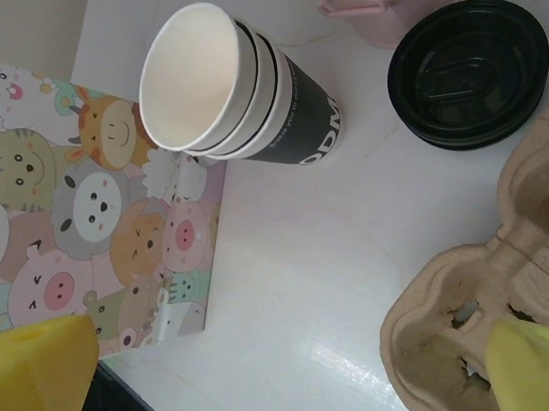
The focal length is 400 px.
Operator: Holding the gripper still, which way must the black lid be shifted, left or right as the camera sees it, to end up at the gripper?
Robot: Left.
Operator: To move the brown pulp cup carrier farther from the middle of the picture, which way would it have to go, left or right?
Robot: Right.
